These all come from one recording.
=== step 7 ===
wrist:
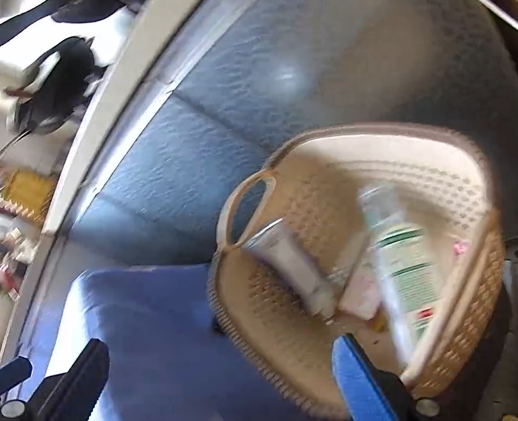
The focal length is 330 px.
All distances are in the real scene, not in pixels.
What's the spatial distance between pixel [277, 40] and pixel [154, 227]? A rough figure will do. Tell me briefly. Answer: Roughly 59 centimetres in a straight line.
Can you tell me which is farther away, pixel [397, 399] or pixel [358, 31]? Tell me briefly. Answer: pixel [358, 31]
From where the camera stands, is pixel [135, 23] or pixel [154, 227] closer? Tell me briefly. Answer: Pixel [135, 23] is closer.
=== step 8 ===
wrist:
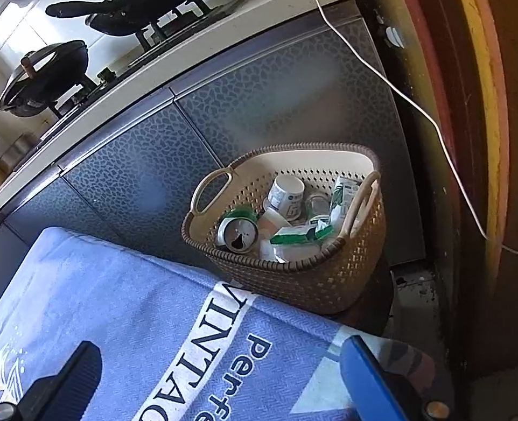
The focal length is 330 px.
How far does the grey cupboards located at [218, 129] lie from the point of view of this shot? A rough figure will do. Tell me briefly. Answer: Estimated at 62 centimetres.
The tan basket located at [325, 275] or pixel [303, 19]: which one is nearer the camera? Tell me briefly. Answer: The tan basket located at [325, 275] is nearer.
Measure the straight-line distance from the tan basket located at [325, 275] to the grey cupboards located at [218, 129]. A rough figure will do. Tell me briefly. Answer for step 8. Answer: 37 centimetres
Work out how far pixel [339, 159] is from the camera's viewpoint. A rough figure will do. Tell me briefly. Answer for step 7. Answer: Pixel [339, 159] sits about 38 centimetres away.
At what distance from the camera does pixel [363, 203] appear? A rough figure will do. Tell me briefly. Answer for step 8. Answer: About 38 centimetres from the camera.
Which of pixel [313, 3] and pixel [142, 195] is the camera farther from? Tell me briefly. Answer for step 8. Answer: The farther one is pixel [142, 195].
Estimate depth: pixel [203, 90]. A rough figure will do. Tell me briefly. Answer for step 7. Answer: 42 centimetres.
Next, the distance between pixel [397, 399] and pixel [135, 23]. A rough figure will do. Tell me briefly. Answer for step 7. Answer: The distance is about 41 centimetres.
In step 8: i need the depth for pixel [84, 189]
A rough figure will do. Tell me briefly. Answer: I'd estimate 74 centimetres.
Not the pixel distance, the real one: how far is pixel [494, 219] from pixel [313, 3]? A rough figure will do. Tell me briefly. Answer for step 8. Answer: About 39 centimetres, straight-line.
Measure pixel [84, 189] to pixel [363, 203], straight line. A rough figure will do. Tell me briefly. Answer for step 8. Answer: Somewhere around 66 centimetres.
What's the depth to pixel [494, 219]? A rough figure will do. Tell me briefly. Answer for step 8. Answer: I'd say 34 centimetres.
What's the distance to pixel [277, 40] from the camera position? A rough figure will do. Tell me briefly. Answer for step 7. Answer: Close to 34 centimetres.
